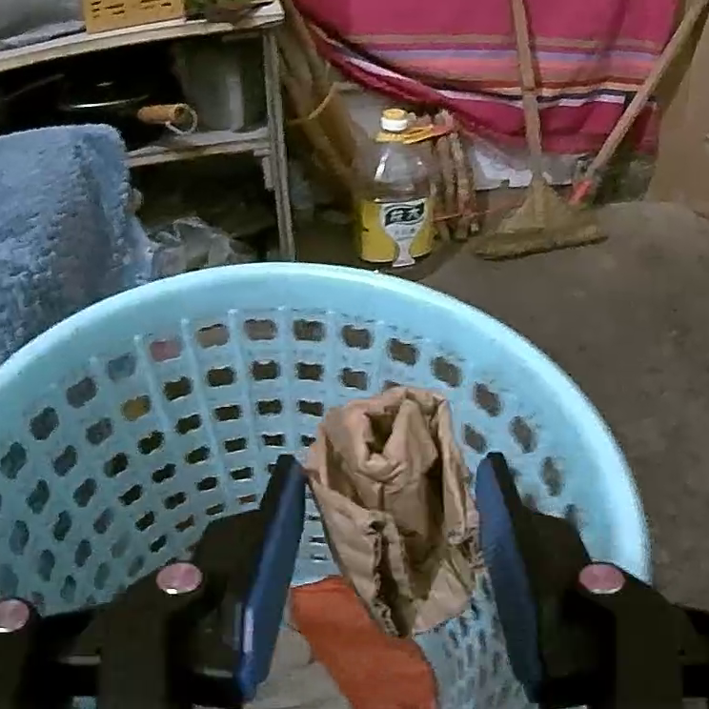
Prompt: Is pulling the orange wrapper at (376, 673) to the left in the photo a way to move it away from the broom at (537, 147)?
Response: Yes

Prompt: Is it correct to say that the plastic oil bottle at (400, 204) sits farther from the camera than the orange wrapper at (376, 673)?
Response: Yes

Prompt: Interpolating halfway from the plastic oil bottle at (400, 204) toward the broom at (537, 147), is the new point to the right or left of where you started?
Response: Right

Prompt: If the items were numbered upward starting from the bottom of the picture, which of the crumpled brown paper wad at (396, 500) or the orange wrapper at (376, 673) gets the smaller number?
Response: The orange wrapper

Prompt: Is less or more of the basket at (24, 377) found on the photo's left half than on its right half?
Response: More

